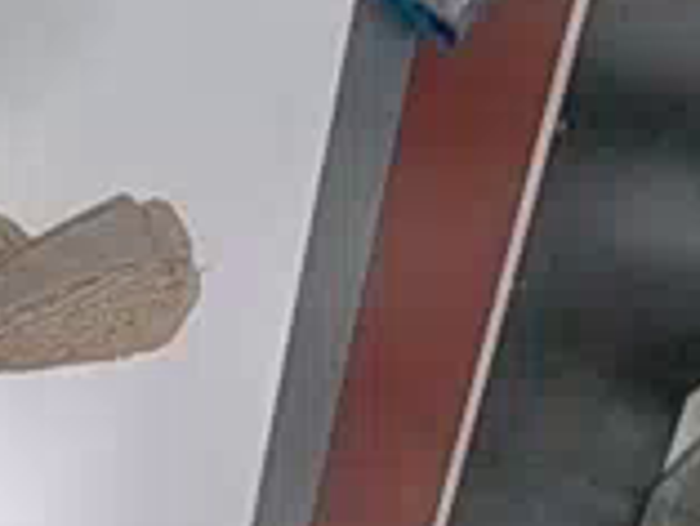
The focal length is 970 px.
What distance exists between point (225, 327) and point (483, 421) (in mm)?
3065

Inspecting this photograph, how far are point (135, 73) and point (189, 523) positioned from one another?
0.845 ft

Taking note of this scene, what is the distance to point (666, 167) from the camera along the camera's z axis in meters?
4.331

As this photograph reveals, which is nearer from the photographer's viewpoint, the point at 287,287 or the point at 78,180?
the point at 78,180

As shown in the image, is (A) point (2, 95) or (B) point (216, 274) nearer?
(A) point (2, 95)

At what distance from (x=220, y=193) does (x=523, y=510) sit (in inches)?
155.91

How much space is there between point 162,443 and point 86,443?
54mm

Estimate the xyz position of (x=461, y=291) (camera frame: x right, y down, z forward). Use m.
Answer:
(0.335, 0.093, 3.000)

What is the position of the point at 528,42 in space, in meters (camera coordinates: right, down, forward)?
(0.495, -0.616, 2.820)

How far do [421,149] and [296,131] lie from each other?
81.23 inches

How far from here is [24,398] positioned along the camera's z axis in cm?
39.5

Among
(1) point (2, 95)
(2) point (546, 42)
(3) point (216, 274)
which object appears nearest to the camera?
(1) point (2, 95)

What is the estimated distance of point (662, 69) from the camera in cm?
385.4

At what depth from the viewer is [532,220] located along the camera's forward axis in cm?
326.7

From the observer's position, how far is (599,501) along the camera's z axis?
17.410ft

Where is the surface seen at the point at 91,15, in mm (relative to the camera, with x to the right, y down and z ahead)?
(-99, -94, 370)

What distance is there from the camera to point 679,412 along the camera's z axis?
6353 mm

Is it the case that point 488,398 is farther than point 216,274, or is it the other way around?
point 488,398

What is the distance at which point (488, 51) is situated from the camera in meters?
2.657

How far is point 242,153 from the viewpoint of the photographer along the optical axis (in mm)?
468

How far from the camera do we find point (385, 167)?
2396mm

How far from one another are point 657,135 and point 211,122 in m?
3.898

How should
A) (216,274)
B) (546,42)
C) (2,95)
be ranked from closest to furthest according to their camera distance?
1. (2,95)
2. (216,274)
3. (546,42)
